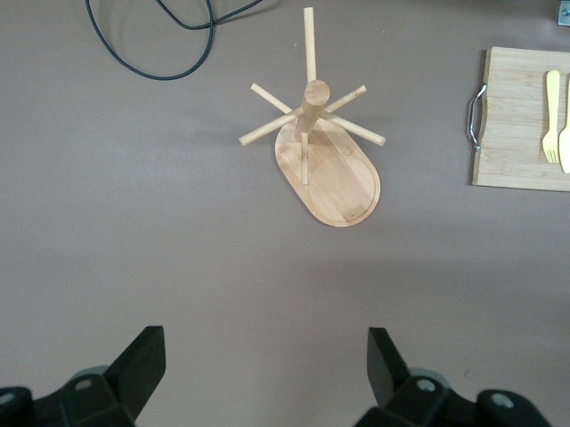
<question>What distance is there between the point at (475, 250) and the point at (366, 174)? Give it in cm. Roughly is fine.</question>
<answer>I'd say 25 cm.</answer>
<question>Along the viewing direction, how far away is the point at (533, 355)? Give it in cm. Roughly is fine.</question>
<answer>66 cm, roughly.</answer>
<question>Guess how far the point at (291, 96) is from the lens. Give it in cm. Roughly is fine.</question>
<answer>Looks like 60 cm.</answer>
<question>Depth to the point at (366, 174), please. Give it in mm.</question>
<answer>It's roughly 611 mm from the lens.</answer>
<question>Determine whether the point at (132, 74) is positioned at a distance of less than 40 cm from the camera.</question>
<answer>nope</answer>
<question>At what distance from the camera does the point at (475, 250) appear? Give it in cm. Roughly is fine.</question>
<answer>Roughly 64 cm.</answer>
